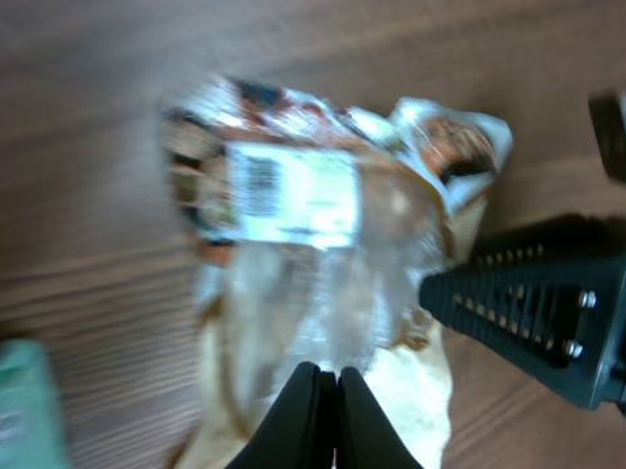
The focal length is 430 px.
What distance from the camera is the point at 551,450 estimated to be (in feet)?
1.12

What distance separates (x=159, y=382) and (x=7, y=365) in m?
0.06

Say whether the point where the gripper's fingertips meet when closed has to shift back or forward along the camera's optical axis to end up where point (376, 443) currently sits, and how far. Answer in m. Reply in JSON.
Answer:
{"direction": "back", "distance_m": 0.035}

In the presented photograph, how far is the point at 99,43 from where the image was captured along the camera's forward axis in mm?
161

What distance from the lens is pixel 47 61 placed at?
156mm

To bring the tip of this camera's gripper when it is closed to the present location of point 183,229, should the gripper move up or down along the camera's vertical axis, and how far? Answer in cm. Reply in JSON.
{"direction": "up", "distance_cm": 3.6}

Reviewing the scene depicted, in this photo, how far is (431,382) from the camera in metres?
0.26

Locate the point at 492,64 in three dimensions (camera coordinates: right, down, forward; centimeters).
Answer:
(10.3, -9.7, 23.7)

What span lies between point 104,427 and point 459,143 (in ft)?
0.75

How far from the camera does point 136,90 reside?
16.9cm

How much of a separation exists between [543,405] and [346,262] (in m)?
0.23

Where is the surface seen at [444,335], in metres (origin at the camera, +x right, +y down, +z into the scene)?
(0.083, 0.064, 0.265)

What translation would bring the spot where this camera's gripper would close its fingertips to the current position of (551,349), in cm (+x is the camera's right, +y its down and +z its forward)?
(9.1, 1.2, 6.7)

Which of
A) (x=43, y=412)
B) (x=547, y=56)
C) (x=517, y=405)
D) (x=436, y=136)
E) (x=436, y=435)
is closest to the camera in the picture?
(x=43, y=412)

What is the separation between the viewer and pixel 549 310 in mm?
160

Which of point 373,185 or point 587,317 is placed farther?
point 373,185

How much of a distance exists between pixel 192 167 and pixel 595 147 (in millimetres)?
273

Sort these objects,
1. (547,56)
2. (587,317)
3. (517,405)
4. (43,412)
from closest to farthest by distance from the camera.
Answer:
(587,317) < (43,412) < (547,56) < (517,405)

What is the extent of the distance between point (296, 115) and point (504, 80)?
0.13 meters

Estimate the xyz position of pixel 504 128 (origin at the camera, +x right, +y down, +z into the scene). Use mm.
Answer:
(114, -63, 247)

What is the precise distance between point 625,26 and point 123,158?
0.33m

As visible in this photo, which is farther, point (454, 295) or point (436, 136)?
point (436, 136)

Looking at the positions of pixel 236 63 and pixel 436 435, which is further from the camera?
pixel 436 435

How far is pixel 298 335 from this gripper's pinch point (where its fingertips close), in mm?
125

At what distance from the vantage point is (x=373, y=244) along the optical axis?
22.5 cm

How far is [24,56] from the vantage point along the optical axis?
153mm

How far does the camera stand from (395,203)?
22.4 centimetres
